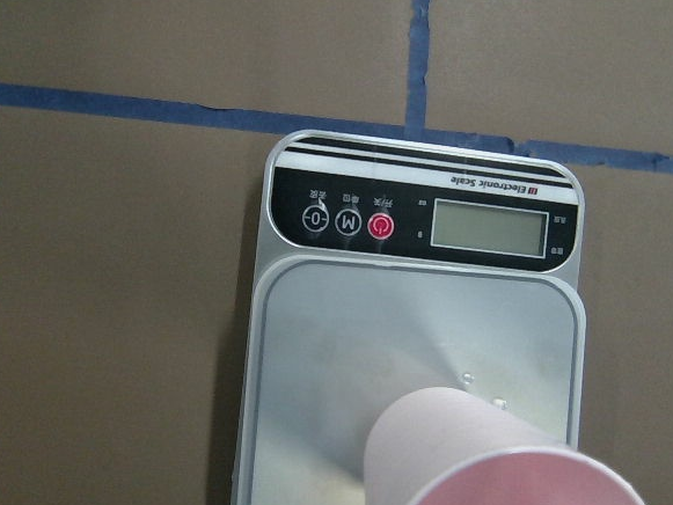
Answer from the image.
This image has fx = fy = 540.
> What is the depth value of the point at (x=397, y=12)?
26.4 cm
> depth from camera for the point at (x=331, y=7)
26.0 cm
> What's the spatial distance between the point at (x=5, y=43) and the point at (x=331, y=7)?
14.9 cm
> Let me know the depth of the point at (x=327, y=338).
22.3 cm
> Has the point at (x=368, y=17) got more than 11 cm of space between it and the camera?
Yes
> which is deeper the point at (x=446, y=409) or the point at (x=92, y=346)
The point at (x=92, y=346)
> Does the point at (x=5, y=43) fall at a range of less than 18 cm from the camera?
No
